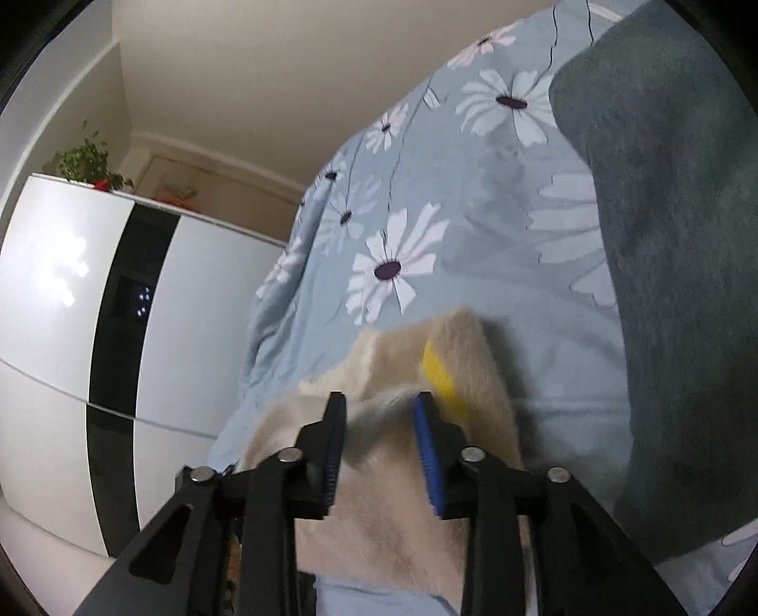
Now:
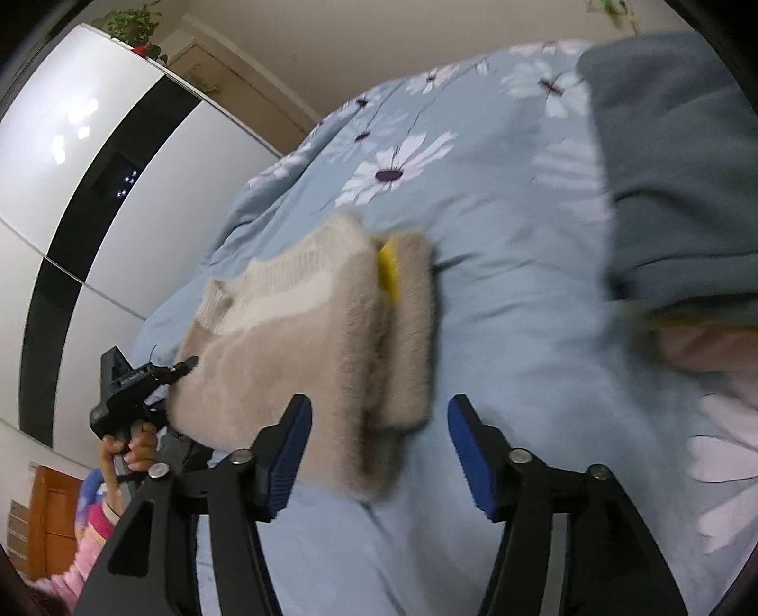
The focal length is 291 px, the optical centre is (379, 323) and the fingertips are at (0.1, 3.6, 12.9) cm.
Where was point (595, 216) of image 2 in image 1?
[613, 294]
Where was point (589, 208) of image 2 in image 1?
[606, 281]
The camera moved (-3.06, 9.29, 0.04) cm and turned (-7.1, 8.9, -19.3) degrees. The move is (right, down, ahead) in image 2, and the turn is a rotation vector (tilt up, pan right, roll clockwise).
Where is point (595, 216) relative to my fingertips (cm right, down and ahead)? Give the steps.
In image 1: (613, 294)
Lens distortion: too large to triangulate
Depth by eye: about 17.2 cm
Right of the camera: about 17.2 cm
Down from the camera: about -8.5 cm
Offset = (right, down, depth) - fingertips = (17.2, -8.5, 17.2) - (0.1, 3.6, 12.9) = (17.1, -12.1, 4.3) cm
Between the fingers? no
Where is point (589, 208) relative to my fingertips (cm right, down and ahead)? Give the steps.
In image 1: (606, 281)
Lens distortion: too large to triangulate
Depth by eye: about 17.8 cm
Right of the camera: about 17.2 cm
Down from the camera: about -9.4 cm
Offset = (right, down, depth) - fingertips = (17.2, -9.4, 17.8) - (0.1, 3.6, 12.9) = (17.1, -13.0, 4.9) cm
Between the fingers? no
